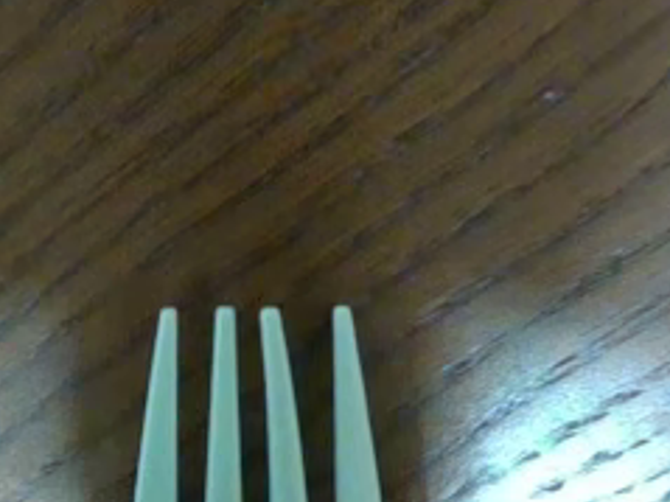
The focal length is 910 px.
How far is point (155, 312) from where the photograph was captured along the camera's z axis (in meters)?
0.082

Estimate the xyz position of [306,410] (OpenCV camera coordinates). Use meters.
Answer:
(-0.003, 0.015, 0.084)

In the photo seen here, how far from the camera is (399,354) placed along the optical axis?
83 millimetres

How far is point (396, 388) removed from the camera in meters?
0.084

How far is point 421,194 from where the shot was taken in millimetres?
78

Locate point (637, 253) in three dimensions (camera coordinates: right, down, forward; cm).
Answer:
(2.5, 0.0, 8.0)

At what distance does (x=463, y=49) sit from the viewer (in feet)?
0.243

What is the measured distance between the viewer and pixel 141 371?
8.4cm

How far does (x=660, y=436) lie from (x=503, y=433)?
0.047 feet

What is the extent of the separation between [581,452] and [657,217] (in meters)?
0.023

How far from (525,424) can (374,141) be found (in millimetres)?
30

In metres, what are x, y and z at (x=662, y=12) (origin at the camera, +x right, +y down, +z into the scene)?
(0.025, -0.018, 0.073)

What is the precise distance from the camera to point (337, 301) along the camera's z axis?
8.2 centimetres

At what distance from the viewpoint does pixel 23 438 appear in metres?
0.087

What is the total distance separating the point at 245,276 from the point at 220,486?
20 millimetres

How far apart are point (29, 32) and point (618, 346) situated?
57 mm

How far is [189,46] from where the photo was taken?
0.244 feet
